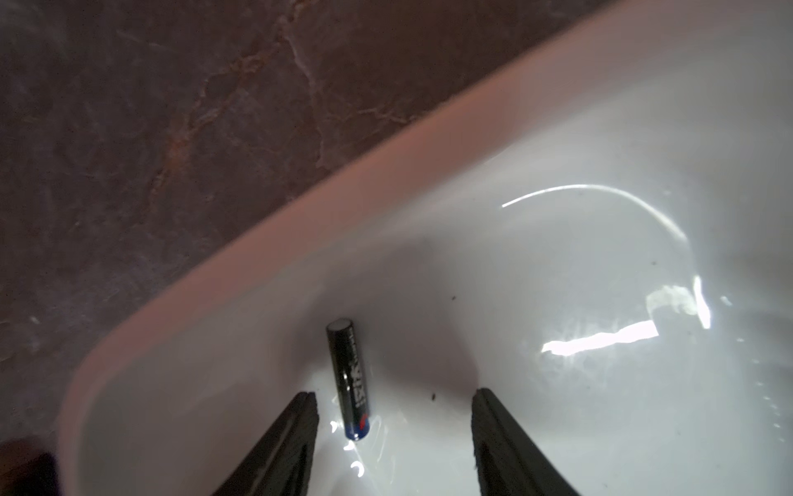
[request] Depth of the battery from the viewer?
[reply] 10.0 cm
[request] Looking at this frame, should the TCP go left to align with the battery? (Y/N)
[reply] Y
